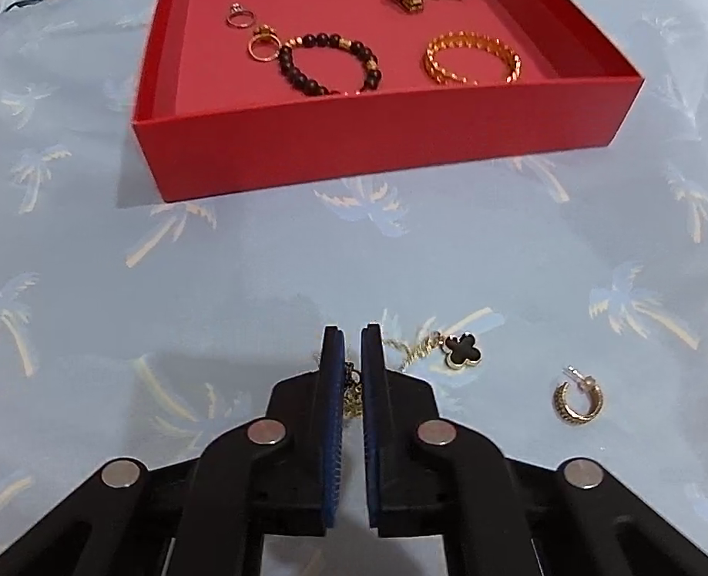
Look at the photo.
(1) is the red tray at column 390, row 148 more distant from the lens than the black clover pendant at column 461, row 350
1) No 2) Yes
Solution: 2)
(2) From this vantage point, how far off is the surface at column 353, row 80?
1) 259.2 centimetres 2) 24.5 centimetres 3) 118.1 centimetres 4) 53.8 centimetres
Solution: 2)
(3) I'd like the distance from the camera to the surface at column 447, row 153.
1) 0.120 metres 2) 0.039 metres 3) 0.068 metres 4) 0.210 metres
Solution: 4)
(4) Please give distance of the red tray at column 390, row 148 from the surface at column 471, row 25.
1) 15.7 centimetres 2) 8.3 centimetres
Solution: 1)
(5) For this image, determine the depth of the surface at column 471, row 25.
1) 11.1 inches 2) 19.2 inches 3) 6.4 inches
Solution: 1)
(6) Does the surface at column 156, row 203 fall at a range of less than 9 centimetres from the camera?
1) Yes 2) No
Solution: 2)
